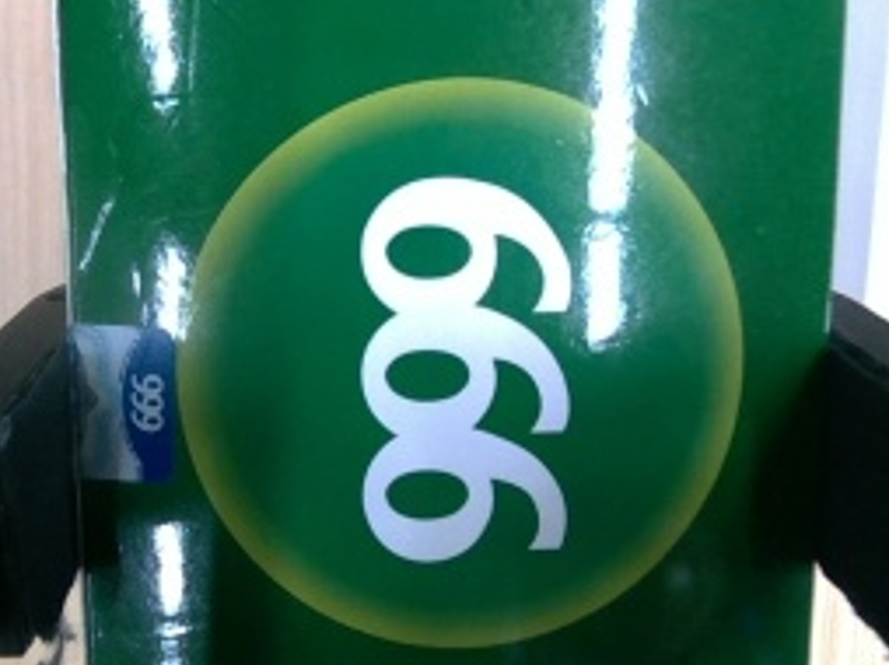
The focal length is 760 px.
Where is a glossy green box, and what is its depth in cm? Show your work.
Pixel: (449, 127)
Edge pixels: (73, 299), (825, 303)
Size in the image = sqrt((825 - 73)^2 + (303 - 299)^2) = 752 px
Real size ≈ 7.6 cm
Distance from the camera = focal length * real size / size in the image = 760 * 7.6 / 752 = 7.7 cm
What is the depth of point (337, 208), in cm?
7.4
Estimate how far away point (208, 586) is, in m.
0.079
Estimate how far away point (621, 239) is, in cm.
7.5
